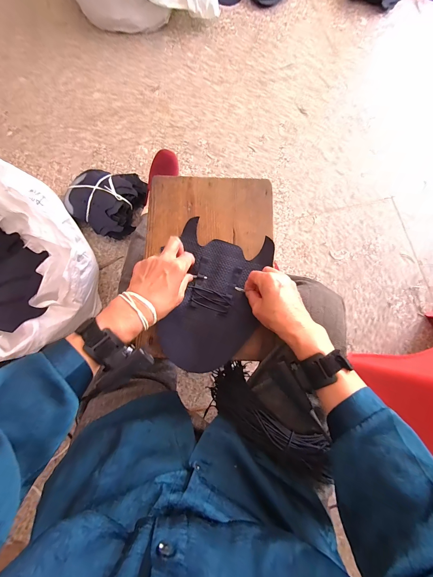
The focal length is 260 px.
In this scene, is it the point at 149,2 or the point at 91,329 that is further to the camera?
the point at 149,2

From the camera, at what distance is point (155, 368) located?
20.79 inches

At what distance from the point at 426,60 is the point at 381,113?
1.199 feet

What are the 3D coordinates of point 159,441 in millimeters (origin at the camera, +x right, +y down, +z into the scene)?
(-82, 222, 369)

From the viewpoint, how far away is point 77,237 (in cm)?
67.9

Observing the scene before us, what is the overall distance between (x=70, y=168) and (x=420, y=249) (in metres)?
1.287

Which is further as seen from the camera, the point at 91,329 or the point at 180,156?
the point at 180,156

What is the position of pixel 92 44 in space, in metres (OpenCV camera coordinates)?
(-0.502, -0.989, 1.035)

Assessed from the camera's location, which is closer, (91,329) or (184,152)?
(91,329)

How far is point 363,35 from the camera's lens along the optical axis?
106.7 cm

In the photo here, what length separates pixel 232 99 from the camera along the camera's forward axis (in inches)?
39.37

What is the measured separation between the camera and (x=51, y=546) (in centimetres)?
19.5

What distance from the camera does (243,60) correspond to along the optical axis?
1031 millimetres

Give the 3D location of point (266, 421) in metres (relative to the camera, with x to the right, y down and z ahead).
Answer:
(0.073, 0.193, 0.371)

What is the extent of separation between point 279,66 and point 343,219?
2.265 feet

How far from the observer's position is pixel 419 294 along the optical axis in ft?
2.807

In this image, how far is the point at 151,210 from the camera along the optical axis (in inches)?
18.45

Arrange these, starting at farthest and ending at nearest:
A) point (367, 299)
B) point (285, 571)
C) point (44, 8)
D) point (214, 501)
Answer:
point (44, 8)
point (367, 299)
point (214, 501)
point (285, 571)

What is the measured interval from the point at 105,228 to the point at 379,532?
88.3 centimetres

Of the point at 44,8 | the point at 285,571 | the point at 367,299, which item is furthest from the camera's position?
the point at 44,8

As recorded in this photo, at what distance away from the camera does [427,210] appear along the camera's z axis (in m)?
0.922

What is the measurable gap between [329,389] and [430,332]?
792mm

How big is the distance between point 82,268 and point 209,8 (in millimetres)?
1121
